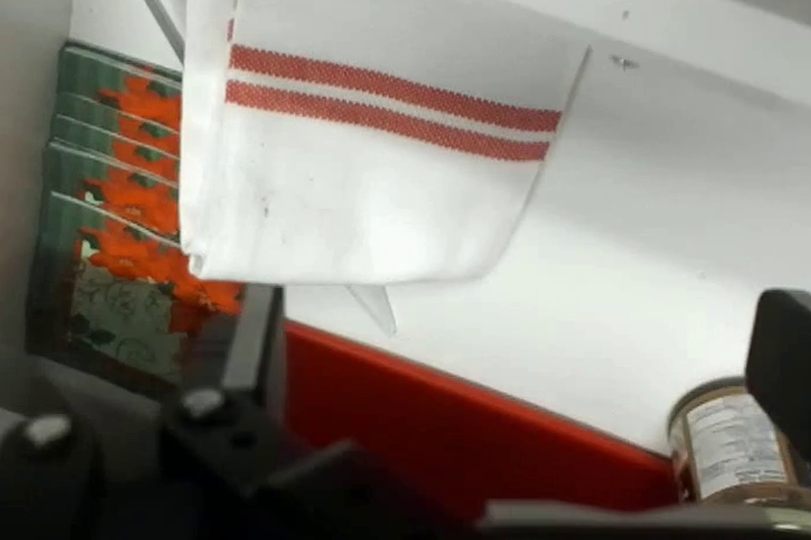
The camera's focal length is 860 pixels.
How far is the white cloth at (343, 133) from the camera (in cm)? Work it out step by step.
Physical size ≈ 15.6 cm
Edge pixels: (184, 91), (533, 184)
Size in pixels = √((533 - 184)² + (184 - 91)²) = 361 px
Depth = focal length · physical size / size in pixels = 860 · 15.6 / 361 = 37.2 cm
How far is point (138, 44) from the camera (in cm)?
39.4
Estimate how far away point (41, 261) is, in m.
0.462
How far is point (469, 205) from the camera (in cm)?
38.5
